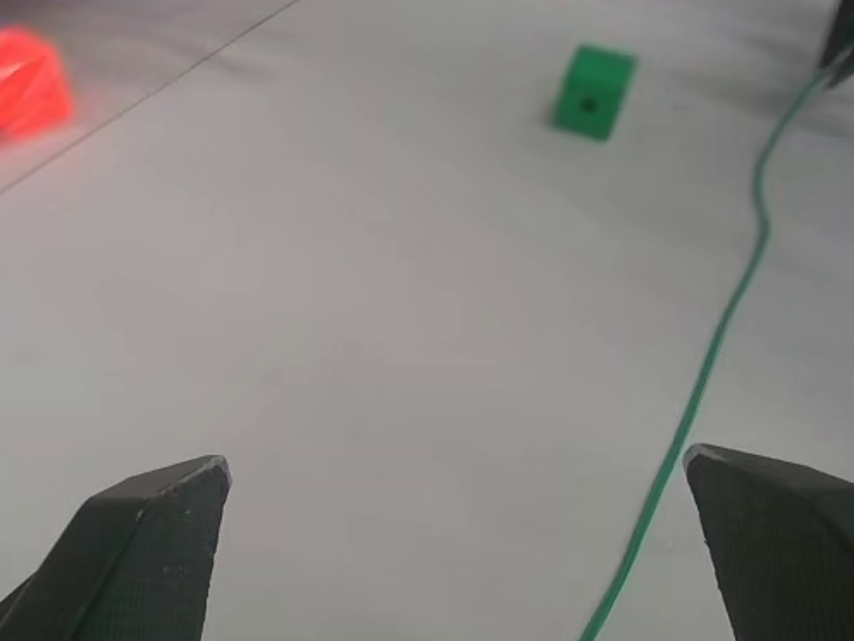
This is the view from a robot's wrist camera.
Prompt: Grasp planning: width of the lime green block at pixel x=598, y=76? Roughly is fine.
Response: 3 cm

